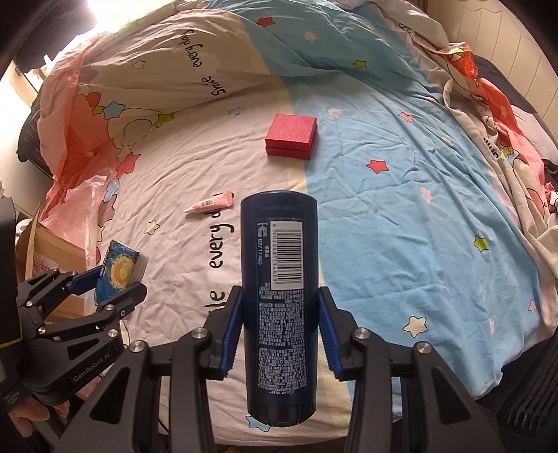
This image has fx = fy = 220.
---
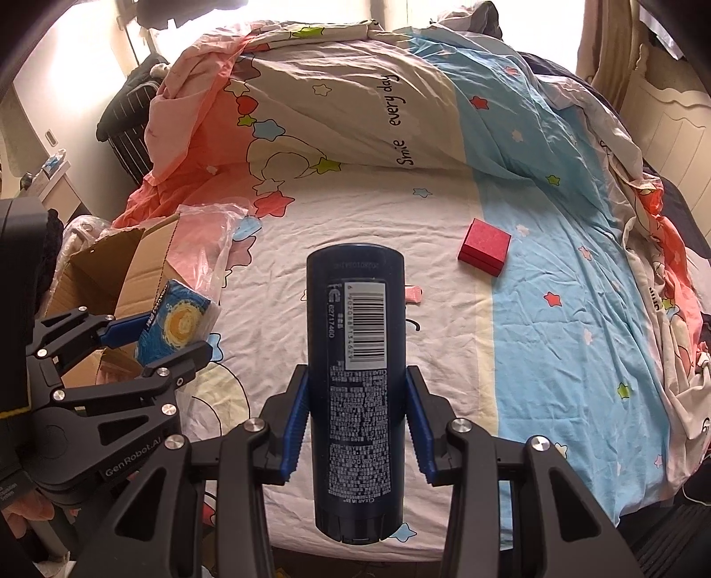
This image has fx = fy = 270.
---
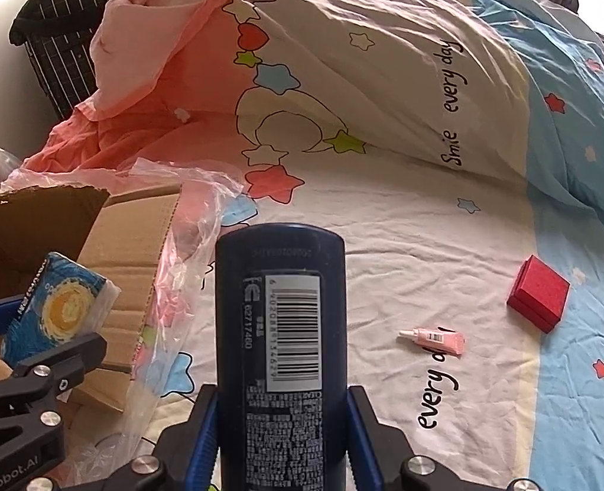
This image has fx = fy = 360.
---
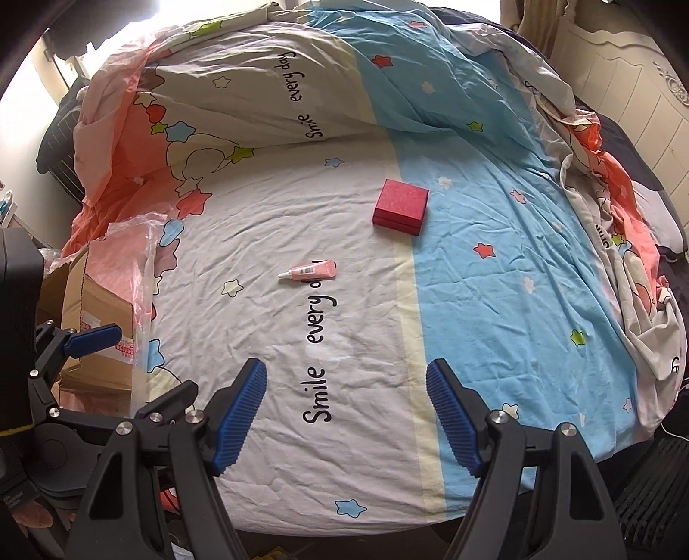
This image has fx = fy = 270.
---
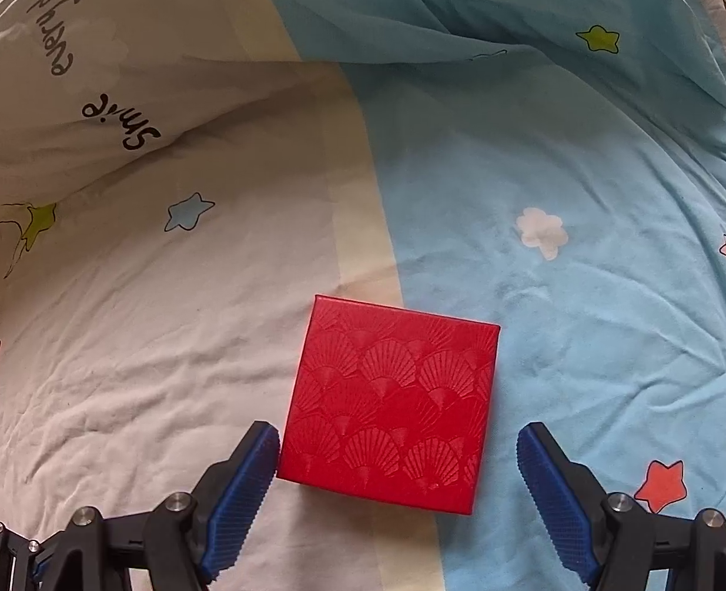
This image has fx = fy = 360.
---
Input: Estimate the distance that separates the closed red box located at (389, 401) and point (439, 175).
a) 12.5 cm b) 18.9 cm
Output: a
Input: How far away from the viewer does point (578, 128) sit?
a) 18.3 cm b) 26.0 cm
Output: a
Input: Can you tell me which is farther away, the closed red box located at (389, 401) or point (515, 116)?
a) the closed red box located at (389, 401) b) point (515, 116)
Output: b
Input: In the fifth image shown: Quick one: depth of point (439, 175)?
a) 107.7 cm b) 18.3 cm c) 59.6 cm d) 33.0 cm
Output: b
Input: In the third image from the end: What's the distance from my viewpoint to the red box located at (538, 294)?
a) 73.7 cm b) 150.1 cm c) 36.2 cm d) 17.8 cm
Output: c
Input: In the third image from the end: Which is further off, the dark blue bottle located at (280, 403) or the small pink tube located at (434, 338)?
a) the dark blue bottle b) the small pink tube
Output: b
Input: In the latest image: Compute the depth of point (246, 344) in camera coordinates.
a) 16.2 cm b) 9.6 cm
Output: a
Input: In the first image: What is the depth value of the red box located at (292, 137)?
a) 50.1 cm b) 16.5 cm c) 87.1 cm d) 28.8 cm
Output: d
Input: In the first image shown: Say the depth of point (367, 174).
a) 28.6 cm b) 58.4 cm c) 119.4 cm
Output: a
